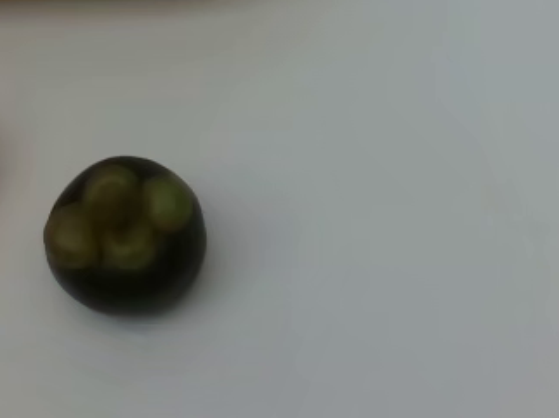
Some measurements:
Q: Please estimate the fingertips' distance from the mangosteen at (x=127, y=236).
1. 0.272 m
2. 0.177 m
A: 1.
